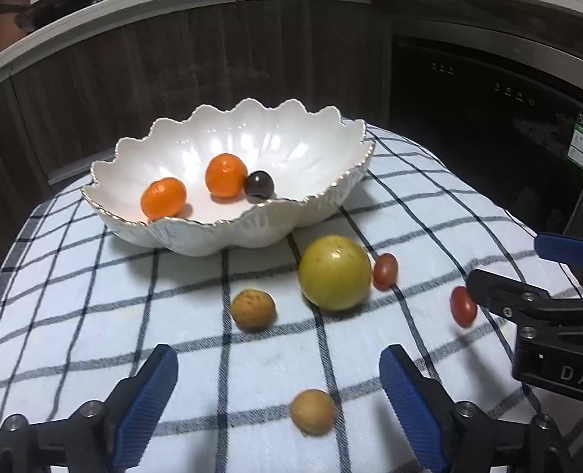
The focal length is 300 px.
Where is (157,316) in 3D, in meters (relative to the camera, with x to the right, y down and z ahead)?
(-0.096, 0.056, 0.197)

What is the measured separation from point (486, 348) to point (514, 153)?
0.485 m

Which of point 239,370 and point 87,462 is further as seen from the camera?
point 239,370

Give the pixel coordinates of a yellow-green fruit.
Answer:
[335, 272]

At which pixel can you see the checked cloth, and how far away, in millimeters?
(85, 326), 186 millimeters

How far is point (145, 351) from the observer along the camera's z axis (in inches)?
6.78

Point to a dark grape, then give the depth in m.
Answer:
(258, 185), 0.282 m

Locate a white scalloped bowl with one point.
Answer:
(321, 208)

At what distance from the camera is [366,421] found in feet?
0.436

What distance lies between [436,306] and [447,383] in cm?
5.9

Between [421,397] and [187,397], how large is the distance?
0.130 meters

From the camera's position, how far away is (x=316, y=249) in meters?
0.185

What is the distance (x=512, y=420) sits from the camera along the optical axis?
11.5 centimetres

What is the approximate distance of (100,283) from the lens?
223mm

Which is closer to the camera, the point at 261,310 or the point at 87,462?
the point at 87,462

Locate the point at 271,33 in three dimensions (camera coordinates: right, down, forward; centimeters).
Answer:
(-4.2, -50.5, 62.6)

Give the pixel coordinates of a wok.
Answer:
(52, 0)

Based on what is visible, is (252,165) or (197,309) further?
(252,165)

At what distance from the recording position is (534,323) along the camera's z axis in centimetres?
8.2

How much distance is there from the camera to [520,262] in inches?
8.25

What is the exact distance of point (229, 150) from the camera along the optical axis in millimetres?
385

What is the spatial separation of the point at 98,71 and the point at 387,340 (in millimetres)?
779
